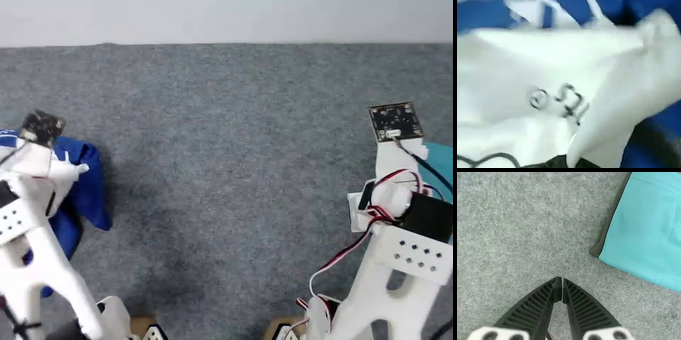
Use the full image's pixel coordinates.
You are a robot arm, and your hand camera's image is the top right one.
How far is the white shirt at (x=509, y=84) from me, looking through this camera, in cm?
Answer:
Approximately 16.5 cm
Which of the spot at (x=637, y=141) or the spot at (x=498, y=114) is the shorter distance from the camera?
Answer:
The spot at (x=498, y=114)
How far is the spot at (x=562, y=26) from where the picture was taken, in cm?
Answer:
Approximately 16.9 cm
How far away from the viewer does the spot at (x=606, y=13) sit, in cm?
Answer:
Approximately 16.5 cm
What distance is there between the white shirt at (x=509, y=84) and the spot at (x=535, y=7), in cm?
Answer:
Approximately 4.4 cm
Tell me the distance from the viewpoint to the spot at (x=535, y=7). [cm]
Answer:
Approximately 17.1 cm
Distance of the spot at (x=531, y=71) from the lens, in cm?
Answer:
Approximately 16.5 cm
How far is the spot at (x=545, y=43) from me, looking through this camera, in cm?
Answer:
Approximately 16.0 cm
